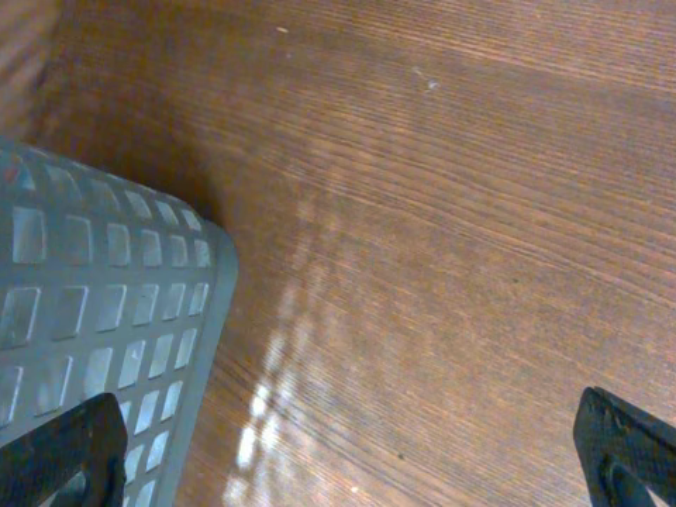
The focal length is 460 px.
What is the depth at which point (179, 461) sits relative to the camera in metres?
0.35

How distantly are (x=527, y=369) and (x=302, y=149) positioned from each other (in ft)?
0.69

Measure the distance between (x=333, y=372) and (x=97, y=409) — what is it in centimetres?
23.4

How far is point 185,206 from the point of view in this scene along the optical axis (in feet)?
1.04

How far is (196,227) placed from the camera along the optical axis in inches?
11.89

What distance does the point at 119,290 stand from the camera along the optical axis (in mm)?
232

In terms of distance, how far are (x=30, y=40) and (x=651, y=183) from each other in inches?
22.95

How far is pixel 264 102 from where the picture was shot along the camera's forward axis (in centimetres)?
35.1

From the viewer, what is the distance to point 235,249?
13.85 inches

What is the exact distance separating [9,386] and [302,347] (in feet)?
0.57

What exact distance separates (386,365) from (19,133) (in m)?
0.46

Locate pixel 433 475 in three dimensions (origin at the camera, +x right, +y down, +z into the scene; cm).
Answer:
(5.8, 13.6, 27.7)

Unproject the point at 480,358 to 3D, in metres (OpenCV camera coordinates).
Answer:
(0.085, 0.062, 0.268)

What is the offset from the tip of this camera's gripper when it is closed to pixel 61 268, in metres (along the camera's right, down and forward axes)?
(-0.121, -0.028, 0.103)

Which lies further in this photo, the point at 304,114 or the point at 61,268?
the point at 304,114

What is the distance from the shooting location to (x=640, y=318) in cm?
23.4

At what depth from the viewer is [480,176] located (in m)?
0.28

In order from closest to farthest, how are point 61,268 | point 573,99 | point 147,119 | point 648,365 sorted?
point 61,268, point 648,365, point 573,99, point 147,119

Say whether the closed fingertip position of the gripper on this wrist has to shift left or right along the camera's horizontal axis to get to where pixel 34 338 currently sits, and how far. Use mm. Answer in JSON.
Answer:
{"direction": "left", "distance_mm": 129}

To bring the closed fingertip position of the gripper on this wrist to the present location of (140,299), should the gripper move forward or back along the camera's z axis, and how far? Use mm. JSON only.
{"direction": "forward", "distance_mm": 154}

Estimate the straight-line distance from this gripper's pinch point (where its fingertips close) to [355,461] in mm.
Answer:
229

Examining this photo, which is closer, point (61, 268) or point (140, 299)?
point (61, 268)

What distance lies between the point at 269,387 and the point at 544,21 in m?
0.30

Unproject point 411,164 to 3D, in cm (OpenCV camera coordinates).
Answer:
(4.8, -5.8, 29.5)

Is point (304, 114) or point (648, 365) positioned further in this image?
point (304, 114)

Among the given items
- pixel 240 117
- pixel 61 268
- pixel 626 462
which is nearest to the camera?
pixel 626 462

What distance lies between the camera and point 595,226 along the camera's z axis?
246 mm
